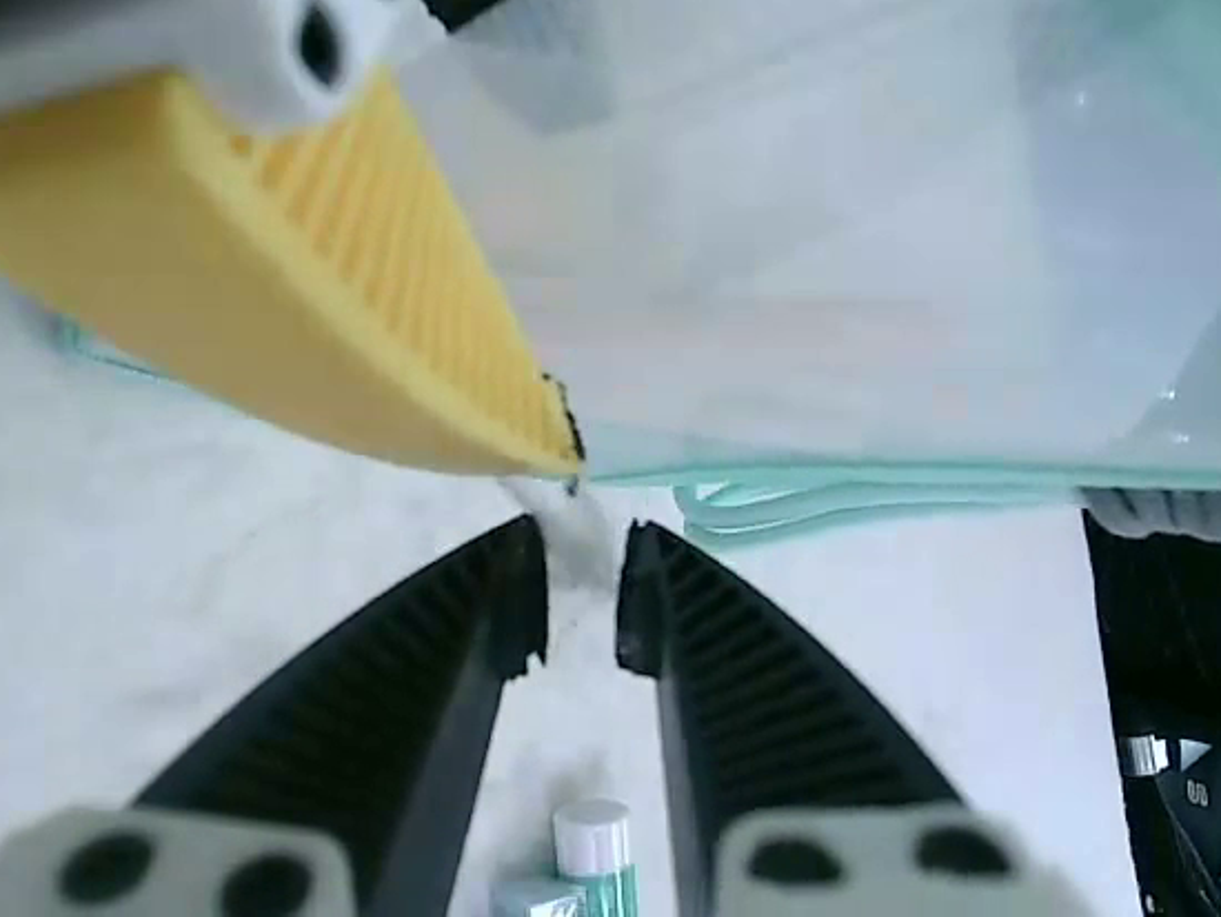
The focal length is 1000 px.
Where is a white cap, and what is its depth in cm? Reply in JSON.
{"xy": [589, 829], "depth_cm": 24.9}
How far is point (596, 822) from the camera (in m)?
0.252
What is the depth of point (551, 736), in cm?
26.1
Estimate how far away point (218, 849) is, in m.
0.072
